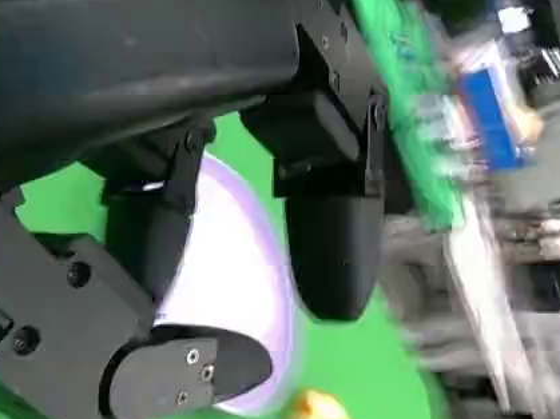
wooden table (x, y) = not in frame
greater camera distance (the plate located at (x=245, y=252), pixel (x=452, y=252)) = pixel (x=452, y=252)
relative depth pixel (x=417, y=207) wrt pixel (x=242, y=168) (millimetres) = 601
